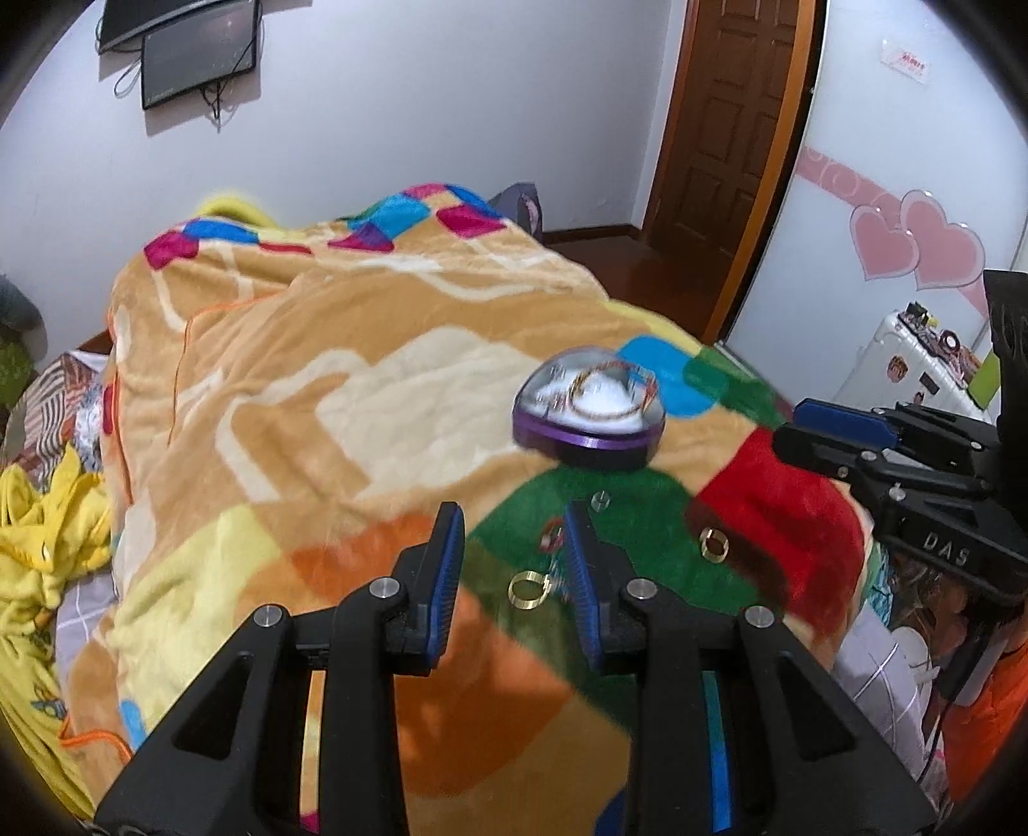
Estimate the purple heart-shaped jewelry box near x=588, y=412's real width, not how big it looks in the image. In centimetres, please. 9.8 centimetres.
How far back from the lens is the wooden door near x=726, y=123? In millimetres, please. 1267 millimetres.
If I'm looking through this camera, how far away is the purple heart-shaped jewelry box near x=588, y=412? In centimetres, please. 26.8 centimetres.
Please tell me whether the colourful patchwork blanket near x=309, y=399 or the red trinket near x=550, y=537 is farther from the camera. The colourful patchwork blanket.
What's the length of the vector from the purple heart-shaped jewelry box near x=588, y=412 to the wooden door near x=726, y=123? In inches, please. 76.0 inches.
